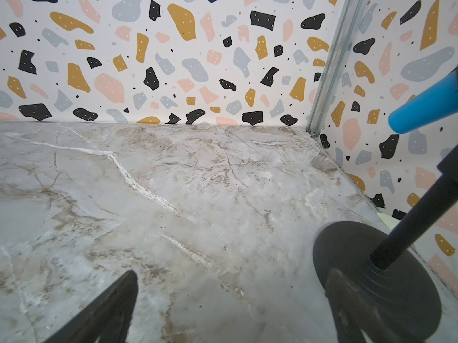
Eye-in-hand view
Looking through the camera, the black round stand seen at x=400, y=287 is about 182 millimetres away.
The lateral correction needed for the black round stand seen at x=400, y=287 is to the right.
The up/down move of the end effector in its own frame that lines it up with the black round stand seen at x=400, y=287 is 86 millimetres down.
